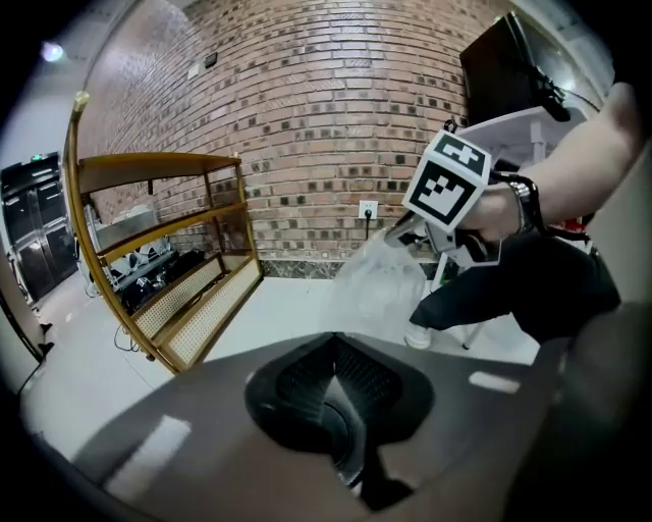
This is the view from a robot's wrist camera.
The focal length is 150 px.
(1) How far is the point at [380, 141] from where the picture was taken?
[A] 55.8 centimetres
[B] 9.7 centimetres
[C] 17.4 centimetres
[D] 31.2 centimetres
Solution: A
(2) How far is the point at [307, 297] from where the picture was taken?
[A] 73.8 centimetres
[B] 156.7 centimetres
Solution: A
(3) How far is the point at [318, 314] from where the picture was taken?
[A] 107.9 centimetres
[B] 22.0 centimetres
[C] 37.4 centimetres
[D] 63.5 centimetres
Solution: D
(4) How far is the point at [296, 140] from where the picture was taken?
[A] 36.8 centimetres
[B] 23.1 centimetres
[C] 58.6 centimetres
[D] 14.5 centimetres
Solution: C
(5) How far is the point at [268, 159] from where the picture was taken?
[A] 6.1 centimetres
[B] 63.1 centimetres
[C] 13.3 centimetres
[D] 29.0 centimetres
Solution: B
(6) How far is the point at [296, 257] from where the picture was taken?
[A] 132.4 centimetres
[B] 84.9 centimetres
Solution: B
